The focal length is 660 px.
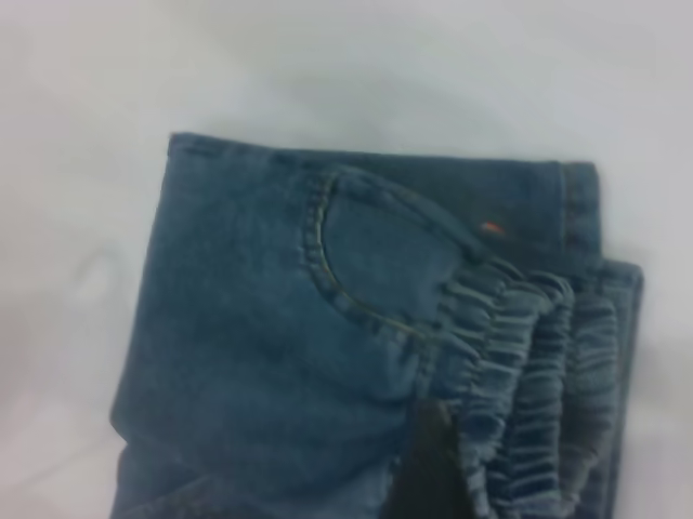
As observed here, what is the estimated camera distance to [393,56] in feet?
1.26

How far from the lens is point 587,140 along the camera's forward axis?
1.120 feet

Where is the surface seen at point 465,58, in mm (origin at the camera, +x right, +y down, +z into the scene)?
(69, -116, 370)

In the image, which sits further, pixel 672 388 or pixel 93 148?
pixel 93 148

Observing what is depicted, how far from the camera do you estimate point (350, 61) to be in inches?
15.43

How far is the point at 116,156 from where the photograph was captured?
1.406 feet

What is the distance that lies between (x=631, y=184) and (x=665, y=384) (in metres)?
0.10

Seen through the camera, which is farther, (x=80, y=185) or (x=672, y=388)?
(x=80, y=185)

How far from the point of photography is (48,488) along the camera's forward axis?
0.40 meters

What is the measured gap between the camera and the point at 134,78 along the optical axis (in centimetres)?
43.7

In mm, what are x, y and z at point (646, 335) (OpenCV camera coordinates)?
(146, 33, 317)

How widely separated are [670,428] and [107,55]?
0.41 metres

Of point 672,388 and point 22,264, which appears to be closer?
point 672,388

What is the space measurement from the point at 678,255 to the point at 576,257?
46 mm

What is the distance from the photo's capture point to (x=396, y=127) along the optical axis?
374mm

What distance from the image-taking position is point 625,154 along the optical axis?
0.34m

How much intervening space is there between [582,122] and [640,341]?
4.53 inches

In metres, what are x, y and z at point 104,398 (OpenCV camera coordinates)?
(-0.143, 0.081, 0.402)

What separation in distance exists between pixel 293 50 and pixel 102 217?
0.16m

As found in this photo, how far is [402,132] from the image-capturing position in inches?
14.65

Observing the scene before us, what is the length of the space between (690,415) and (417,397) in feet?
0.41
